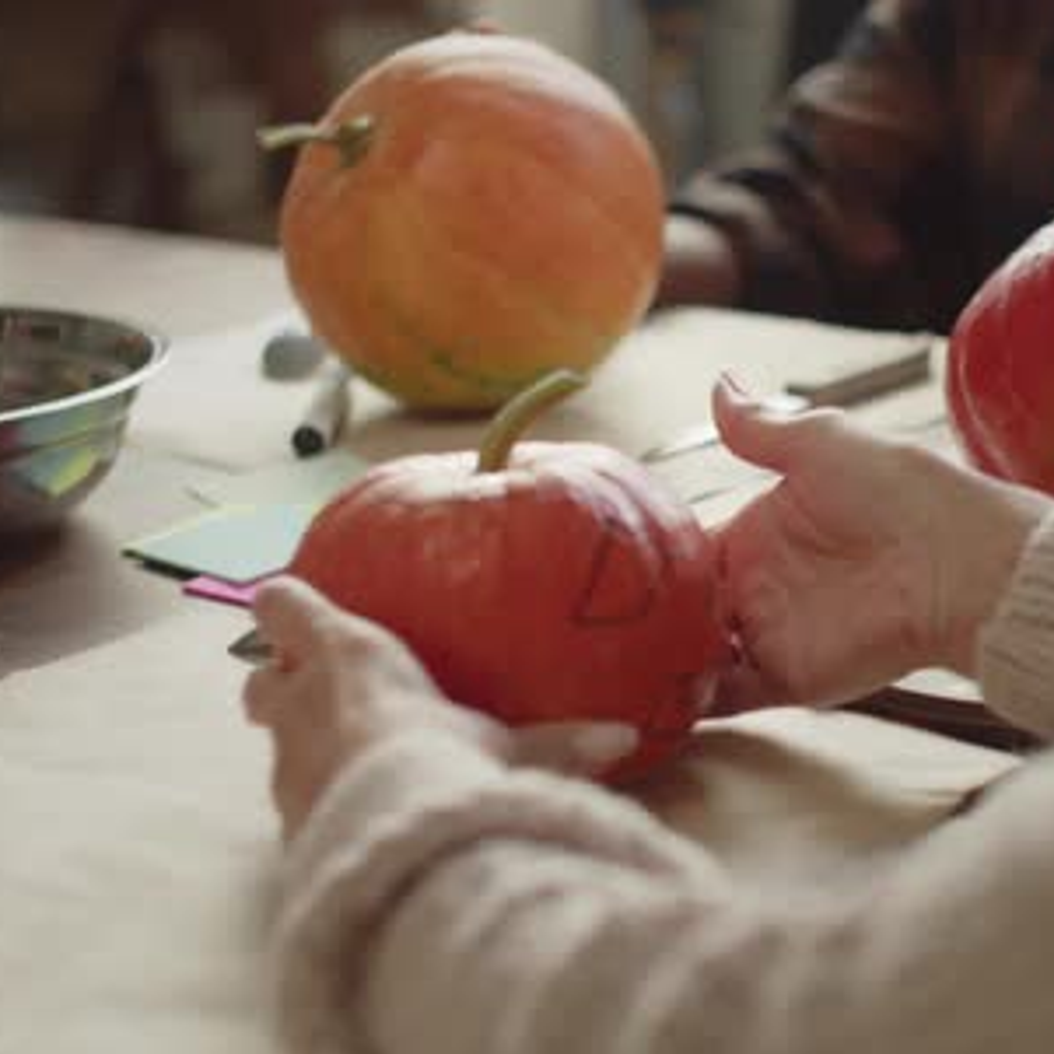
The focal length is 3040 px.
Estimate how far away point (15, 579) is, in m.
1.326
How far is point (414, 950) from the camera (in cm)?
91.1
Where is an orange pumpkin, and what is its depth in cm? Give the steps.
Location: (534, 579)
Endpoints: (337, 495), (723, 663)
Apparent span = √((723 - 337)² + (663 - 495)²) = 421 px
Actual span ≈ 15.3 cm
Depth = focal length × actual span / apparent span = 3040 × 15.3 / 421 = 110.5 cm
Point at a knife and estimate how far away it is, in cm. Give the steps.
Location: (810, 397)
Endpoints: (639, 456), (929, 351)
Apparent span = √((929 - 639)² + (456 - 351)²) = 308 px
Actual span ≈ 16.5 cm
Depth = focal length × actual span / apparent span = 3040 × 16.5 / 308 = 162.9 cm
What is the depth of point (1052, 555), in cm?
113.8
